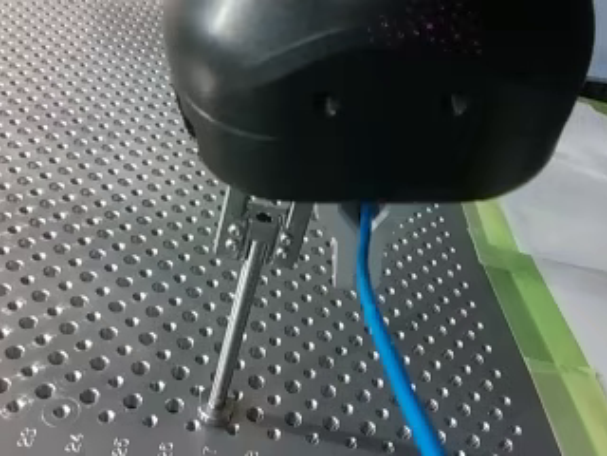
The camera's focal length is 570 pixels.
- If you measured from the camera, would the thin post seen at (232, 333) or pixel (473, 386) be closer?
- the thin post seen at (232, 333)
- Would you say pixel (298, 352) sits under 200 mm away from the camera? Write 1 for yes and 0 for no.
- 0
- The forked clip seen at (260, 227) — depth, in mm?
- approximately 210 mm
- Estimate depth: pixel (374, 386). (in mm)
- approximately 322 mm
